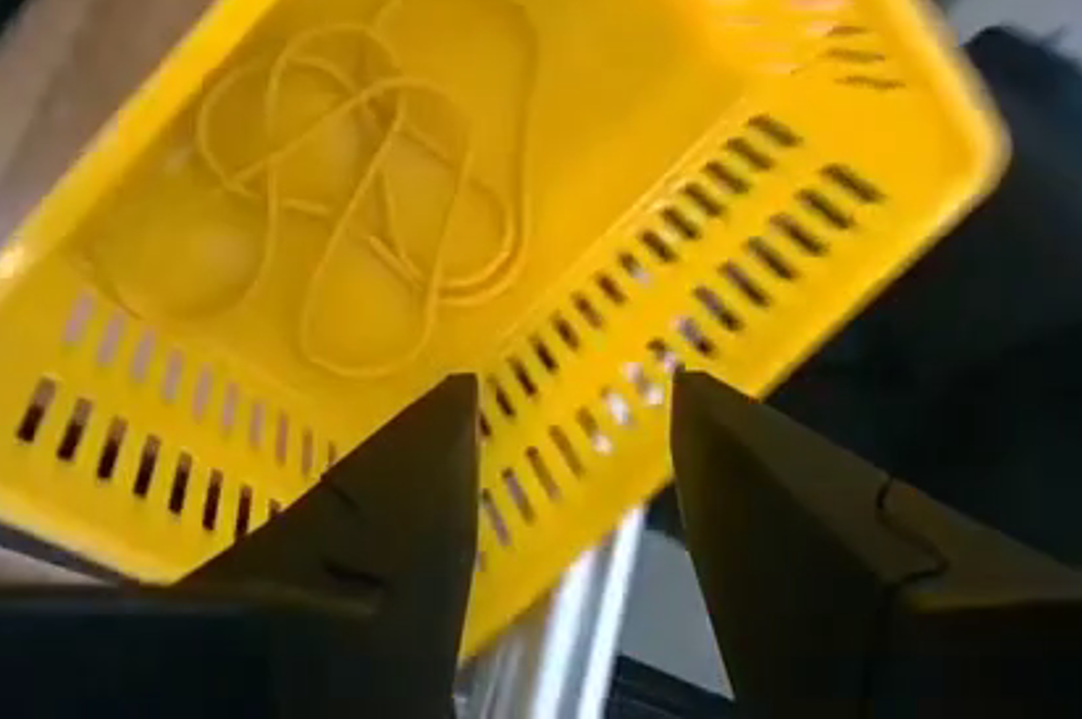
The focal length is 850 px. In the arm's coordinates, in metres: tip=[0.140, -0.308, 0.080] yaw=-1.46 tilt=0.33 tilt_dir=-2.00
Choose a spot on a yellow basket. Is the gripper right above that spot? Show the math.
Yellow basket: at (558, 132)
Spot straight below the gripper: (440, 157)
Offset right in the picture ≈ 0.026 m
Offset up in the picture ≈ 0.002 m
Picture right, in the arm's axes = (cos(yaw), sin(yaw)) = (cos(-1.46), sin(-1.46)) = (0.111, -0.994)
Picture up, in the arm's axes = (-sin(yaw), cos(yaw)) = (0.994, 0.111)
Move = offset right * picture right + offset up * picture up = 0.026 * (0.111, -0.994) + 0.002 * (0.994, 0.111) = (0.005, -0.026) m
Goal = tip + move = (0.140, -0.308) + (0.005, -0.026) = (0.145, -0.334) m
Distance to move = sqrt(0.005^2 + (-0.026)^2) = 0.026 m
Lined up (within 0.02 m)? 0.026 >= 0.02, so no
